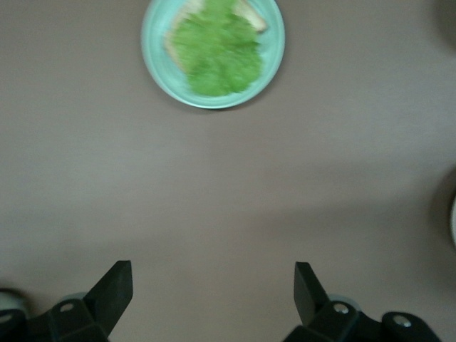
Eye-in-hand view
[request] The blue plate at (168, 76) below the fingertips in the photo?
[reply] No.
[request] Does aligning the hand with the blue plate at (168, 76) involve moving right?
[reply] no
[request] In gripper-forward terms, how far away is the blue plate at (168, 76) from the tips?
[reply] 25.1 cm from the fingertips.
